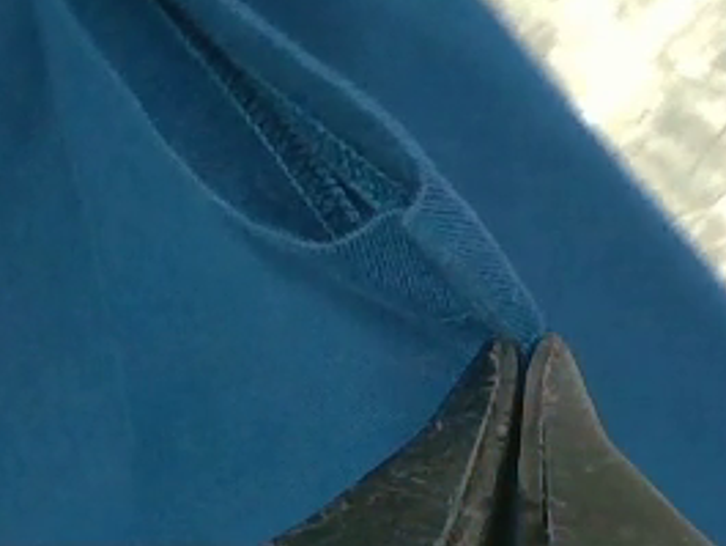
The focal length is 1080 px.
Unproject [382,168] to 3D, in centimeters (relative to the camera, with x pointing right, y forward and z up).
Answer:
(0.4, 21.1, 2.0)

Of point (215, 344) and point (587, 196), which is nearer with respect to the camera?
point (215, 344)

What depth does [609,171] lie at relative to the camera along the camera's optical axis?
0.804ft

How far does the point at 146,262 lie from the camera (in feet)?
0.724

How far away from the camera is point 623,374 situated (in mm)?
244

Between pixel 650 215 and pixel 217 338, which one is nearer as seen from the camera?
pixel 217 338

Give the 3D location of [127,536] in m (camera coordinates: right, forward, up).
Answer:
(-0.046, 0.227, -0.052)

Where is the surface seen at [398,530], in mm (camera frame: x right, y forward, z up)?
(3, 85, -20)

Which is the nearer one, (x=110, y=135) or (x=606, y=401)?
(x=110, y=135)

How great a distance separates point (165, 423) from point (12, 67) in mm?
77

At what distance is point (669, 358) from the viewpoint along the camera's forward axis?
24.5 cm

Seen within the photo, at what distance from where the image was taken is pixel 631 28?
25.1 cm

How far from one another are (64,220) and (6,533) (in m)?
0.062

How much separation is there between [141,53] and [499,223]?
83 mm

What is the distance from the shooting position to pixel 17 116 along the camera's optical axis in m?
0.227

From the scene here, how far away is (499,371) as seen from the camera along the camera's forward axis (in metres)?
0.133

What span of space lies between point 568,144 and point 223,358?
9.0 cm

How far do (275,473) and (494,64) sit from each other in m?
0.101

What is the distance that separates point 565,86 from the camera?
0.250m

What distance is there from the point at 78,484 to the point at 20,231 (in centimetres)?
5.1

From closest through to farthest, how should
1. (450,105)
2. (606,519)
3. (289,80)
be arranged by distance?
(606,519), (289,80), (450,105)

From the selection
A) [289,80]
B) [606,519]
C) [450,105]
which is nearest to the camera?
[606,519]

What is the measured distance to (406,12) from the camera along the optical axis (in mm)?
240
